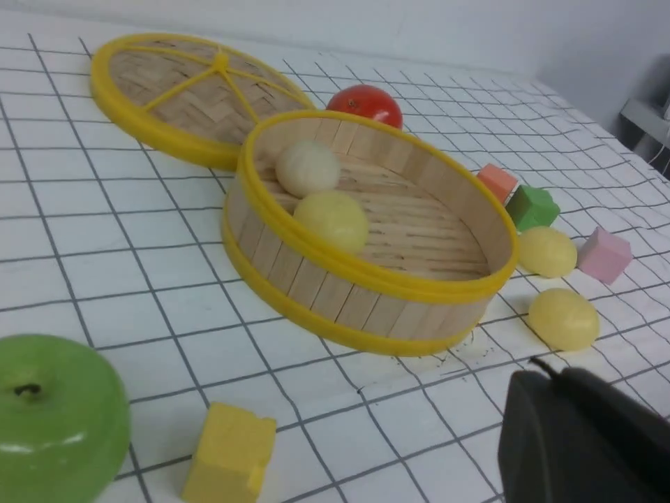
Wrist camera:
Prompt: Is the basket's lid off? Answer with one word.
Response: Yes

Prompt: Estimate, in the real 3D scene, the distance from the glossy green apple @ <25, 419> to the spot at <197, 50>.
Response: 462 millimeters.

Prompt: Quick one: the spot at <362, 332> or the glossy green apple @ <25, 419>, which is farther out from the camera?
Response: The spot at <362, 332>.

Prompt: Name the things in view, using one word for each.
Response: Basket, lid, apples, potatoes, blocks, table, gripper

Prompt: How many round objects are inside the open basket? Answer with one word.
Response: Two

